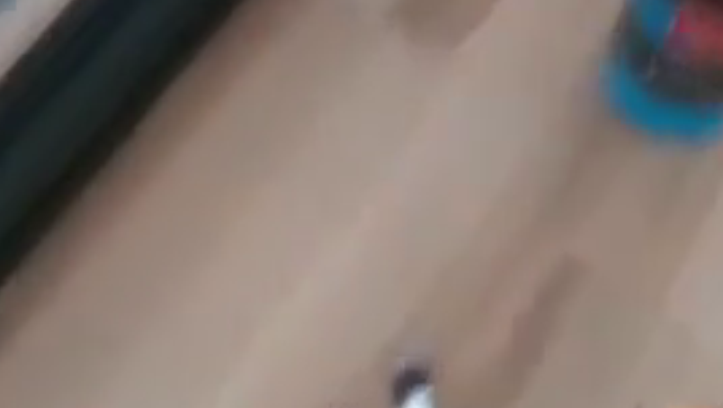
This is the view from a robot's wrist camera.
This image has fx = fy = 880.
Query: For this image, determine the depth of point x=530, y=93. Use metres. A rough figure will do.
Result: 0.19
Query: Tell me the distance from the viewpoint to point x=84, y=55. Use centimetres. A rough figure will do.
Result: 20
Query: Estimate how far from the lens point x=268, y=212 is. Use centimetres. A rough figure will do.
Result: 19
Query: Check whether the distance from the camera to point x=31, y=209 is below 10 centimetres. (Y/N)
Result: N.
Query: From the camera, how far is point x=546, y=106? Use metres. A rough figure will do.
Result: 0.19
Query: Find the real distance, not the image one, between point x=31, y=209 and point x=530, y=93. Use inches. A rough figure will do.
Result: 4
